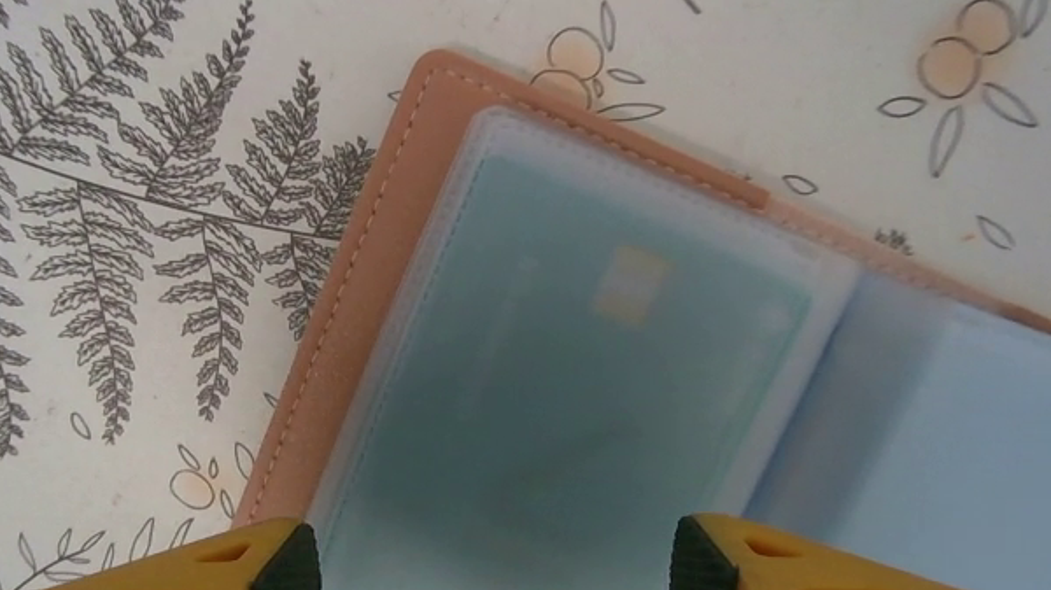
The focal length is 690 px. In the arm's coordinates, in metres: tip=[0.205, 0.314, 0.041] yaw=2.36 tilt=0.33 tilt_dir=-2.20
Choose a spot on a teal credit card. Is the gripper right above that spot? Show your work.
Teal credit card: at (596, 407)
Where the gripper would land: (501, 499)
Error right in the picture ≈ 0.015 m
Error up in the picture ≈ 0.015 m
Picture right, in the arm's axes = (cos(yaw), sin(yaw)) = (cos(2.36), sin(2.36)) = (-0.710, 0.704)
Picture up, in the arm's axes = (-sin(yaw), cos(yaw)) = (-0.704, -0.710)
Move = error right × picture right + error up × picture up = 0.015 × (-0.710, 0.704) + 0.015 × (-0.704, -0.710) = (-0.021, 0.000) m
New position = tip + move = (0.205, 0.314) + (-0.021, 0.000) = (0.184, 0.314) m
Length of the move = √((-0.021)² + 0.000²) = 0.021 m
Lined up (within 0.02 m)? 0.021 ≥ 0.02, so no
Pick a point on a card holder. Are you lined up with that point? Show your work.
Card holder: at (377, 259)
Where the gripper would land: (501, 499)
Error right in the picture ≈ -0.020 m
Error up in the picture ≈ 0.038 m
Picture right, in the arm's axes = (cos(yaw), sin(yaw)) = (cos(2.36), sin(2.36)) = (-0.710, 0.704)
Picture up, in the arm's axes = (-sin(yaw), cos(yaw)) = (-0.704, -0.710)
Move = error right × picture right + error up × picture up = -0.020 × (-0.710, 0.704) + 0.038 × (-0.704, -0.710) = (-0.013, -0.041) m
New position = tip + move = (0.205, 0.314) + (-0.013, -0.041) = (0.192, 0.273) m
Length of the move = √((-0.013)² + (-0.041)²) = 0.043 m
Lined up (within 0.02 m)? 0.043 ≥ 0.02, so no
